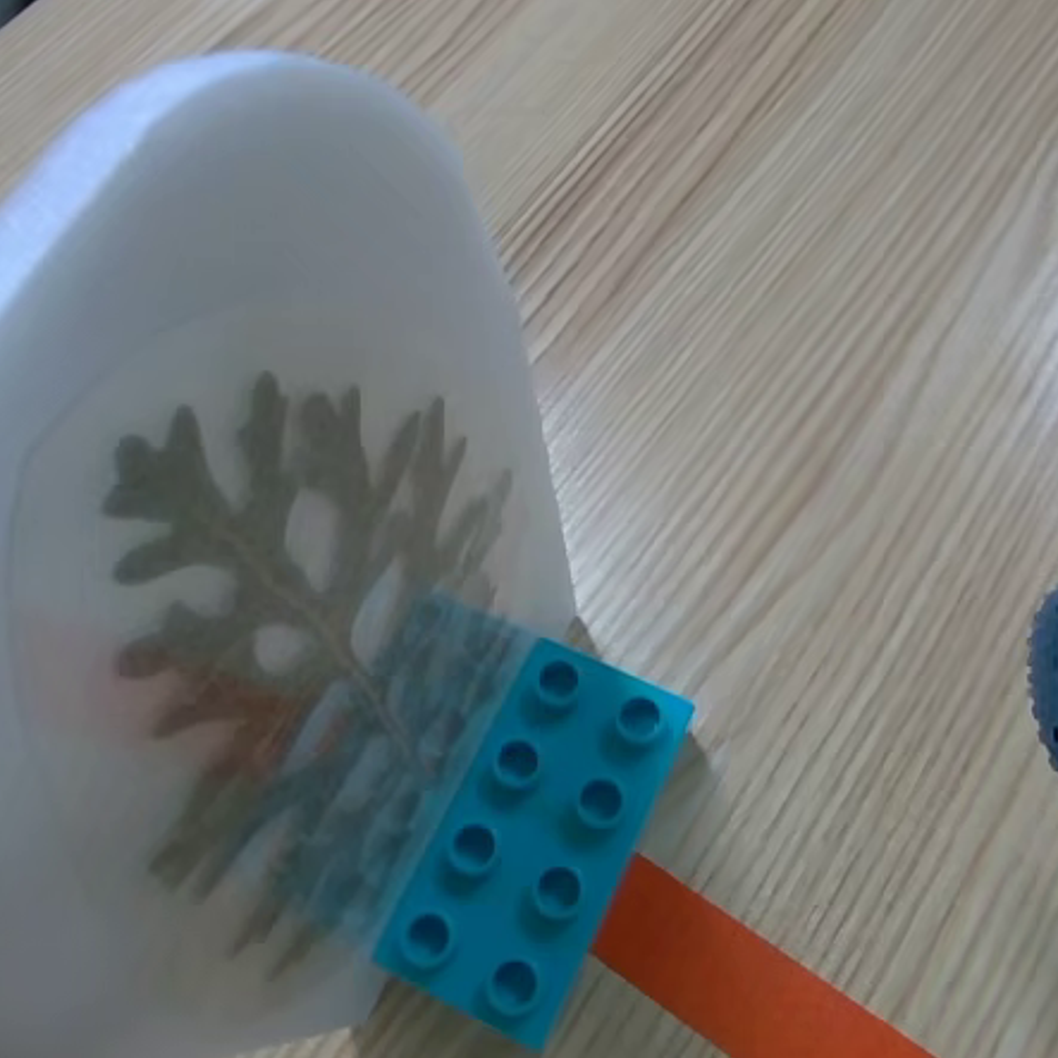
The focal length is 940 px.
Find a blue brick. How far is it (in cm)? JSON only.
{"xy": [517, 872], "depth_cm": 15.7}
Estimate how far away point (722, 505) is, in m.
0.206
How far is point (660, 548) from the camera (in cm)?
20.4
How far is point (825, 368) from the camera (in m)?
0.216
